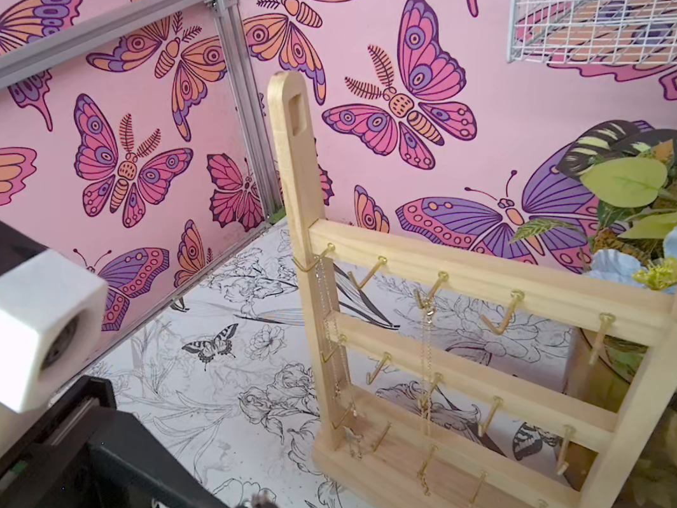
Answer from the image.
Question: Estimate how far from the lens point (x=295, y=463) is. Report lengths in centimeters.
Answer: 46.1

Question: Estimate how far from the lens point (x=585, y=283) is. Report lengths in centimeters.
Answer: 24.3

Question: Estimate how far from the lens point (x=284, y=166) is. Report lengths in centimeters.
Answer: 28.8

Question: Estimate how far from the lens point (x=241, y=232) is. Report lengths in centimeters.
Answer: 88.7

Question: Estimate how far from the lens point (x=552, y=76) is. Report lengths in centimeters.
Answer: 51.0

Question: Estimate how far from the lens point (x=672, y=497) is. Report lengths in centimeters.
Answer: 35.8

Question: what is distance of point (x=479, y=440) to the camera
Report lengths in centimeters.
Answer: 47.1

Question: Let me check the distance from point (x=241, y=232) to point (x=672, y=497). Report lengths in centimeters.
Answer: 72.4

